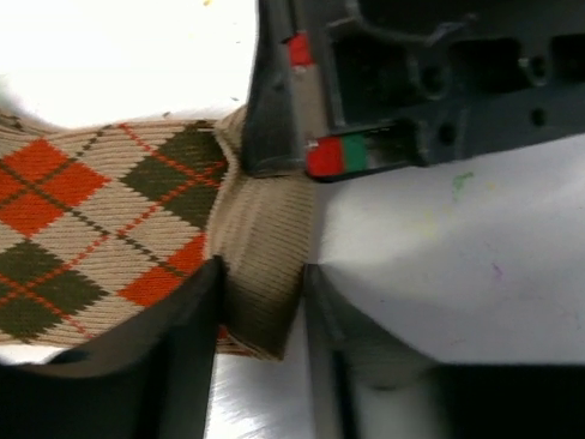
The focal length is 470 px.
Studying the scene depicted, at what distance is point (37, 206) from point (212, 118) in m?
0.070

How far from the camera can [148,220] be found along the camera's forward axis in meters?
0.160

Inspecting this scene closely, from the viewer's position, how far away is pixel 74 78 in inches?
6.88

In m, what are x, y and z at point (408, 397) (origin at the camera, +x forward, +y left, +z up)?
(0.042, -0.010, -0.016)

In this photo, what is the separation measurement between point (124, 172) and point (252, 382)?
0.084 m

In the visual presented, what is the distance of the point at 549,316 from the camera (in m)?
0.145

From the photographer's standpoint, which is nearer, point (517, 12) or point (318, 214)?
point (517, 12)

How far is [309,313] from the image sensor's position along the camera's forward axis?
132 mm

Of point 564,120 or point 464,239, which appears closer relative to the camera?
point 564,120

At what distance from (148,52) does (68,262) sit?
0.081 meters

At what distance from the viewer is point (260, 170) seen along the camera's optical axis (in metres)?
0.145

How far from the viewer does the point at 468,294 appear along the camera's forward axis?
5.87 inches

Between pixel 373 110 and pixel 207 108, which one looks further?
pixel 207 108

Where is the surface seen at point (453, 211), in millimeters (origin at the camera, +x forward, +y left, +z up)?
(151, -52, 3)

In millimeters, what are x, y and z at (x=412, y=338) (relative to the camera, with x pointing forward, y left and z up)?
(151, -38, -38)

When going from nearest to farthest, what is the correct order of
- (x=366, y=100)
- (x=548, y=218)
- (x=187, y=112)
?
(x=366, y=100), (x=548, y=218), (x=187, y=112)

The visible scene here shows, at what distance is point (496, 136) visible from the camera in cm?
7.5

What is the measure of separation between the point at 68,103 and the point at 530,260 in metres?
0.171

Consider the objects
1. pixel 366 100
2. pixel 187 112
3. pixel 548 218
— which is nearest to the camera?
pixel 366 100

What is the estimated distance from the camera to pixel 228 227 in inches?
5.89

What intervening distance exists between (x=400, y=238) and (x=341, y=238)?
0.019m

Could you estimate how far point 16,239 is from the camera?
0.539ft
